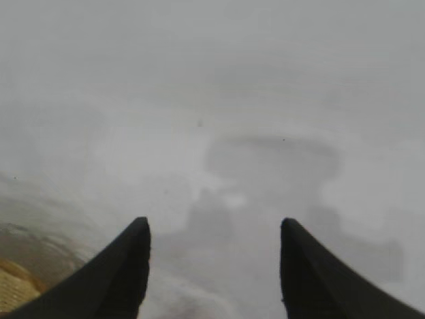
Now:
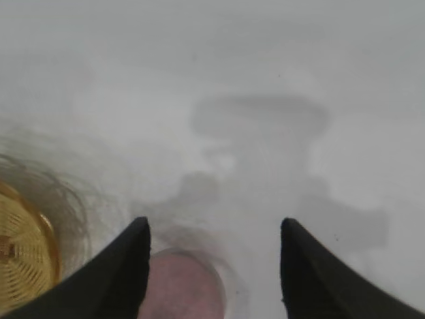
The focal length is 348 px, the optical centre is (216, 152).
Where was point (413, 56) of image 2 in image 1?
[417, 117]
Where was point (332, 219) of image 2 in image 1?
hidden
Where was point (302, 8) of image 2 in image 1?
[303, 75]
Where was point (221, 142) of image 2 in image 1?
[229, 207]
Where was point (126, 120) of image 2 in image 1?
[135, 188]
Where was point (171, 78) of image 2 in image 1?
[178, 144]
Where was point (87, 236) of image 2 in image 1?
hidden
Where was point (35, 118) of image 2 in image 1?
[47, 188]
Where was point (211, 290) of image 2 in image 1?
out of view
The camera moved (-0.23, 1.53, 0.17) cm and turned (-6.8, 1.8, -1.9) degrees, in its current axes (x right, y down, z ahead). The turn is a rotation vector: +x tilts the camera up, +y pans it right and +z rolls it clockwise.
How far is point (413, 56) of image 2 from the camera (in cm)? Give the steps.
Match in image 1: (417, 117)
Lens distortion: small
With the camera's turn undone = (417, 117) rotated by (6.8, -1.8, 1.9) degrees = (408, 82)
Disparity in y = 82 - 56 = 26 px
Pixels from centre = 82 - 152 = -70 px
Depth = (focal length · move down - pixels from centre · move ahead) / disparity = (348 · 1.53 - (-70) · 0.17) / 26 = (532.44 - (-11.9)) / 26 = 544.34 / 26 = 20.9 cm
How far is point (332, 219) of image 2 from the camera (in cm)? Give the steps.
Match in image 1: hidden, so can't triangulate
Estimated depth ≈ 21.5 cm
